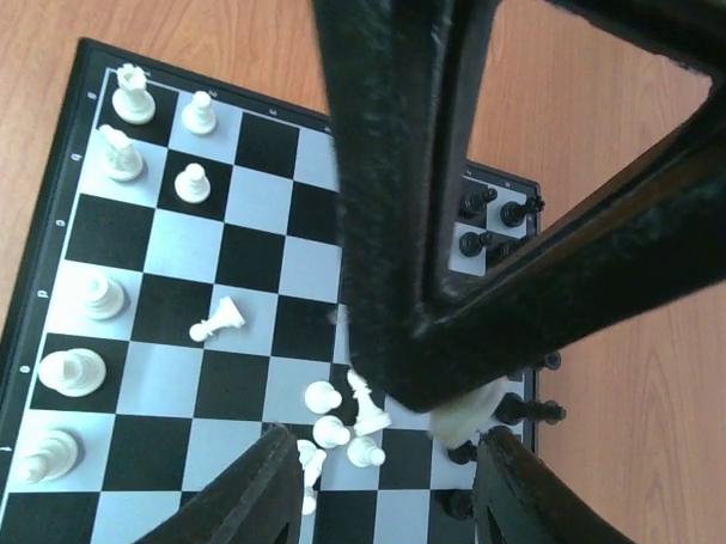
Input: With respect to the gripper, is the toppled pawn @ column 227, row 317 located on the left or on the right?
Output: left
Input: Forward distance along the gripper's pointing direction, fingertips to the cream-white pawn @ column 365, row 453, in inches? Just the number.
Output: 3.9
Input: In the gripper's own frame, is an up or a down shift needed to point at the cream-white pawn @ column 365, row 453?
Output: down
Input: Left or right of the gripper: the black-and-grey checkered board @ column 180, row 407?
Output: left
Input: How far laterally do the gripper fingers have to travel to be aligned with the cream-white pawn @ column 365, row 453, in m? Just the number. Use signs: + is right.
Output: -0.012
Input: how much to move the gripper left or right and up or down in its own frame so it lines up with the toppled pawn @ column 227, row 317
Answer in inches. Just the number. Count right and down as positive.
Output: [-2.9, 1.3]
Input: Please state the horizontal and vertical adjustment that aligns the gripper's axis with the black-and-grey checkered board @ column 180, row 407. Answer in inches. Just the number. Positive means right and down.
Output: [-3.7, 2.7]
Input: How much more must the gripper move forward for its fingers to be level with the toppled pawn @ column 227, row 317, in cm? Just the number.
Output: 11.5
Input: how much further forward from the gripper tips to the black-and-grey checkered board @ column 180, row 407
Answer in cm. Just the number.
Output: 9.3
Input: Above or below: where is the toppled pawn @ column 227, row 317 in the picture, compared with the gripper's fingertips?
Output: above
